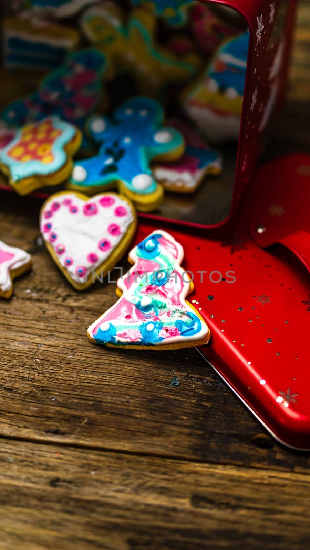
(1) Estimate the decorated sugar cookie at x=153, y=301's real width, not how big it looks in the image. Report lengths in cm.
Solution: It measures about 7.5cm.
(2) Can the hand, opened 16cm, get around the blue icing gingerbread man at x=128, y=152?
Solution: Yes
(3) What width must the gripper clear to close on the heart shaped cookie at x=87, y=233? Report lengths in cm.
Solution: I'd estimate 6.4cm.
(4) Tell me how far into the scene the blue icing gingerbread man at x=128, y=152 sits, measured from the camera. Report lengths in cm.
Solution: 60.2cm or so.
